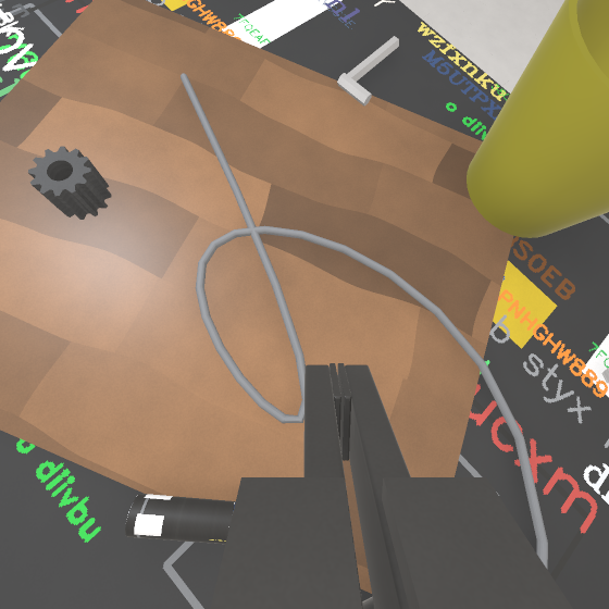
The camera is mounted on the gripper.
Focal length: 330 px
Which way should I jog the tool to line it up with the battery, left or right? Answer: Left!
Which way should I jog the tool to line it up with the point at (111, 265), left or right? Answer: Left!
Which way should I jog the tool to line it up with the hex key located at (362, 70), left or right? Answer: Right!
Which way should I jog the tool to line it up with the cup, left or right? Answer: Right!
Which way should I jog the tool to line it up with the gear, left or right? Answer: Left!
Which way should I jog the tool to line it up with the point at (131, 128), left or right? Answer: Left!
left/right + up/down from the tool axis to the point at (535, 61)
Answer in mm. Answer: Just 82 mm right and 117 mm up.
What distance along the pointing axis separates the jaws from the gear (mm)? Answer: Something like 55 mm.
